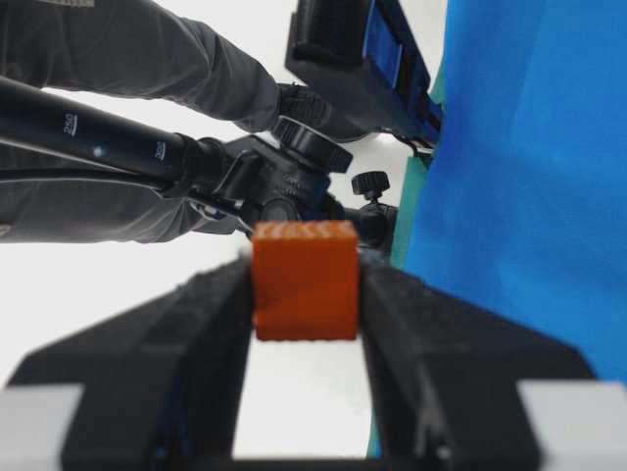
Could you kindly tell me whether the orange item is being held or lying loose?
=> Held in the gripper
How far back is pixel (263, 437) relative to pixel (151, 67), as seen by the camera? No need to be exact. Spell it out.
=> Four hundred sixty-seven millimetres
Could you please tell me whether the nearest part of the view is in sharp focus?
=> No, the nearest part at the bottom is blurry, while the background is sharper.
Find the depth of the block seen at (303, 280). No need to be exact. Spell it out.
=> One hundred forty-seven millimetres
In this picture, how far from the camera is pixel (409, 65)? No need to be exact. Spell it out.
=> Two hundred sixty-two millimetres
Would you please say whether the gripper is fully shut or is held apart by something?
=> Held apart by something
